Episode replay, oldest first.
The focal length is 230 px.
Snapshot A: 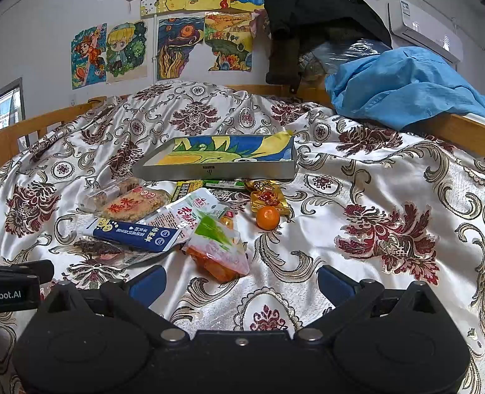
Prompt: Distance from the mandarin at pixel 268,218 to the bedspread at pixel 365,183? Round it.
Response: 19 cm

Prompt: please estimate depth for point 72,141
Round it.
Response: 59 cm

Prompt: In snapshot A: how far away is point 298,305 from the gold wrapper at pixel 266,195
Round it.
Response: 21 cm

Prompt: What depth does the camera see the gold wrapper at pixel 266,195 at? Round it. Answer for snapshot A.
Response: 39 cm

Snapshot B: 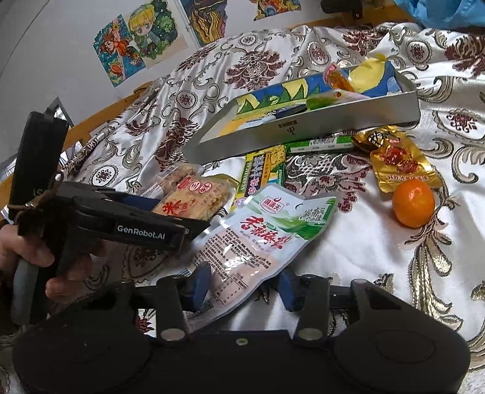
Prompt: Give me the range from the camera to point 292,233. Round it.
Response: 17 cm

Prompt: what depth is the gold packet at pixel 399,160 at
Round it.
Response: 18 cm

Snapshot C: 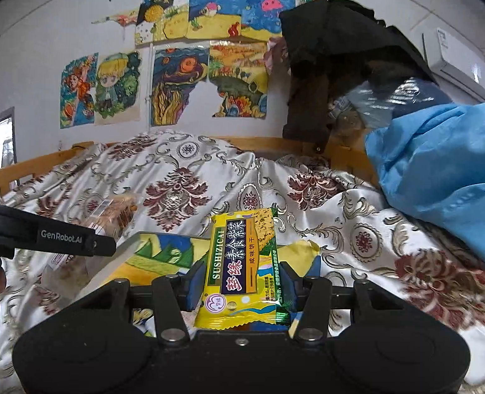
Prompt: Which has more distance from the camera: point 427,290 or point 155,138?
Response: point 155,138

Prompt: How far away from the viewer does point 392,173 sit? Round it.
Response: 41 cm

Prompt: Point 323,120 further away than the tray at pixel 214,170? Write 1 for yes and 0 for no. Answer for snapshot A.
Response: 1

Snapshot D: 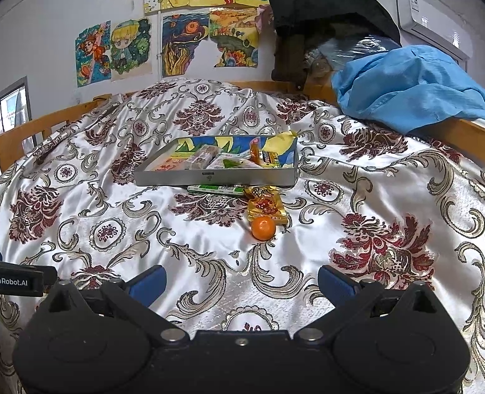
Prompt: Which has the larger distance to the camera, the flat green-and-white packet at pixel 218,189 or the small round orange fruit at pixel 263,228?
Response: the flat green-and-white packet

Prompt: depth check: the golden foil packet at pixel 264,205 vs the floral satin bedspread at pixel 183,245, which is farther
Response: the golden foil packet

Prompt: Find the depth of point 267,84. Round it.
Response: 115 cm

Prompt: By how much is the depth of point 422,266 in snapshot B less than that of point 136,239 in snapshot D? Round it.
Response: 23 cm

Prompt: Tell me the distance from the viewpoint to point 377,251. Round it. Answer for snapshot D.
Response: 27 cm

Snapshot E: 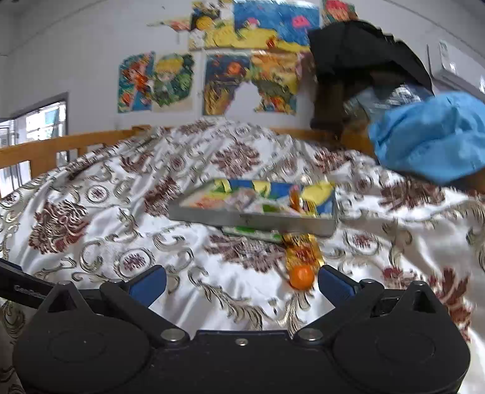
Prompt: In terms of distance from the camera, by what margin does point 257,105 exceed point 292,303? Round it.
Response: 101 cm

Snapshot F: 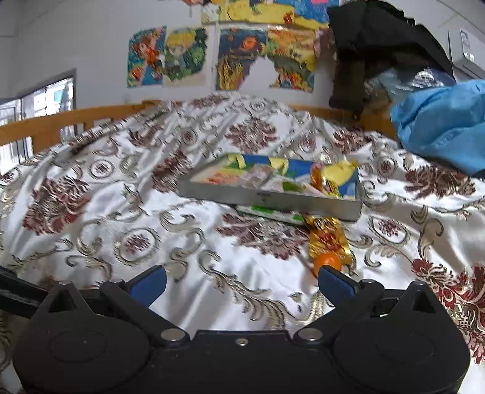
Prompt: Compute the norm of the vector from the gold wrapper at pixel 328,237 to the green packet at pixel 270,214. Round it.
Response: 11 cm

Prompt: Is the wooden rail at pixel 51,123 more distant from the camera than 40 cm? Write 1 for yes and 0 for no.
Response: 1

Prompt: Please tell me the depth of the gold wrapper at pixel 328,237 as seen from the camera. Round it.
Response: 31 cm

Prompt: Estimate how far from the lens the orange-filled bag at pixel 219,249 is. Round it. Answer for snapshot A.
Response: 22 cm

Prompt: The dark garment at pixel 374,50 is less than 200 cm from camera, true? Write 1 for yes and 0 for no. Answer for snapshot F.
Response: 1

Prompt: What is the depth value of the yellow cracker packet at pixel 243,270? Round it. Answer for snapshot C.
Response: 13 cm

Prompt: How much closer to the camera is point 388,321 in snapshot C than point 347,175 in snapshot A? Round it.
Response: 36 cm

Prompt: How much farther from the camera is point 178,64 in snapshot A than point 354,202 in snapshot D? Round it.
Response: 76 cm

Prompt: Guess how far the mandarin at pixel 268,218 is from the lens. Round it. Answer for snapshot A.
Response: 32 cm

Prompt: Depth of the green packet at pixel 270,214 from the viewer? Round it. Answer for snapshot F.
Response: 39 cm

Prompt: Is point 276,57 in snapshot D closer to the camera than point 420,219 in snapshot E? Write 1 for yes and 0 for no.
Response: 0

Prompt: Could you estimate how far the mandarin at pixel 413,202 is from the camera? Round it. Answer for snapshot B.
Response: 13 cm

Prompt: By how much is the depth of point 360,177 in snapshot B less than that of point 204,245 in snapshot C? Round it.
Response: 24 cm

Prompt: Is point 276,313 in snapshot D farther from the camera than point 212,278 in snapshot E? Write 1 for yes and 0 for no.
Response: 0

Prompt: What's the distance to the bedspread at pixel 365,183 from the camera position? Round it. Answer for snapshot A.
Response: 36 cm

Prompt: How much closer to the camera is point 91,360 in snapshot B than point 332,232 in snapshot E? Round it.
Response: 37 cm

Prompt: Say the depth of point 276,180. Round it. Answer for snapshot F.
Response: 51 cm

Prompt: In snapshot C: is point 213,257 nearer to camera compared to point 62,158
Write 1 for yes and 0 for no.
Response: 1

